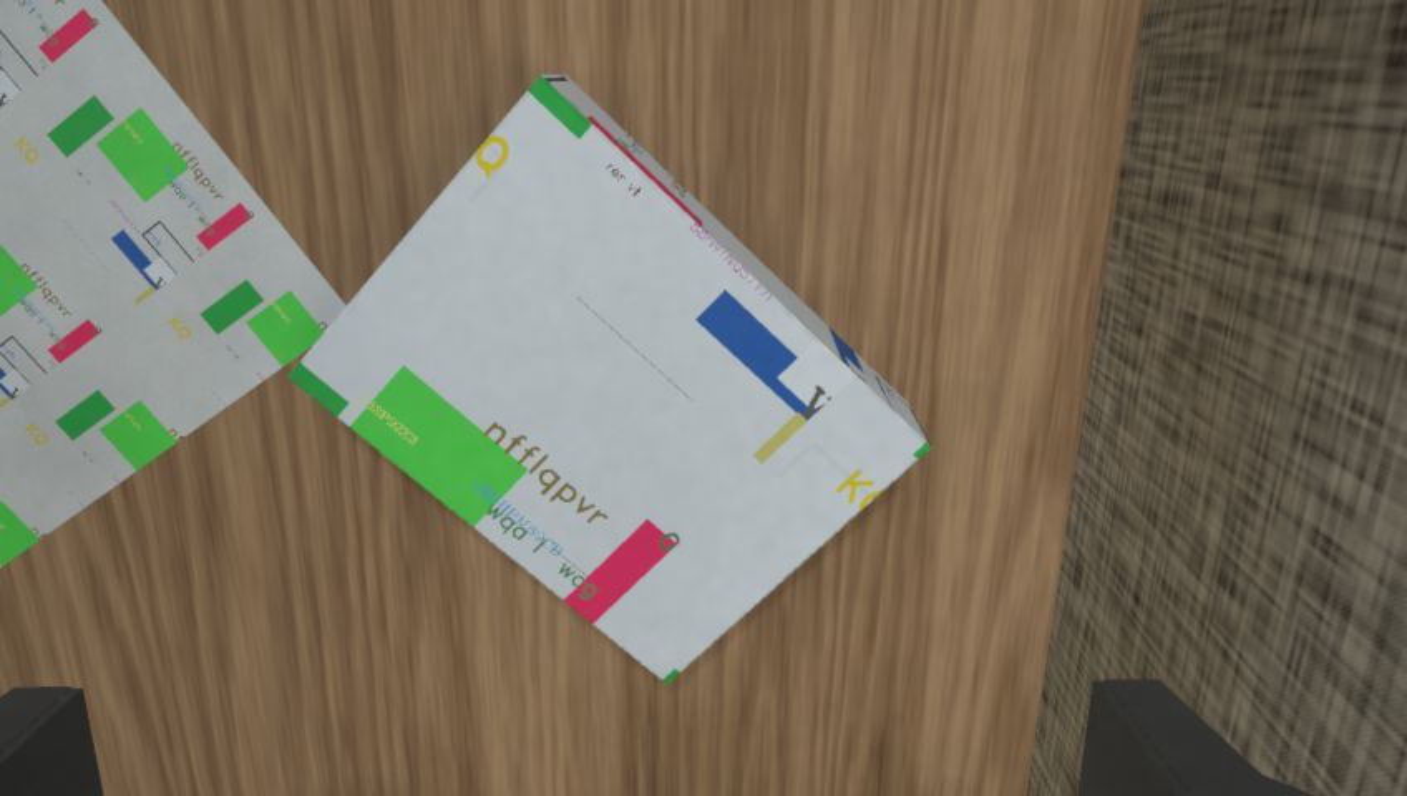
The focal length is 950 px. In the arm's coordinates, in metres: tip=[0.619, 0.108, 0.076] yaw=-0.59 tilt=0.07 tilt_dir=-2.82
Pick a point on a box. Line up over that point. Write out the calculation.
Box: pixel (611, 383)
Spot straight below the gripper: (663, 418)
Gap right in the picture ≈ -0.011 m
Gap up in the picture ≈ 0.008 m
Picture right, in the arm's axes = (cos(yaw), sin(yaw)) = (cos(-0.59), sin(-0.59)) = (0.831, -0.556)
Picture up, in the arm's axes = (-sin(yaw), cos(yaw)) = (0.556, 0.831)
Move = gap right × picture right + gap up × picture up = -0.011 × (0.831, -0.556) + 0.008 × (0.556, 0.831) = (-0.005, 0.013) m
Goal = tip + move = (0.619, 0.108) + (-0.005, 0.013) = (0.614, 0.121) m
Distance to move = √((-0.005)² + 0.013²) = 0.014 m
Lined up before moving (within 0.02 m)? 0.014 < 0.02, so yes
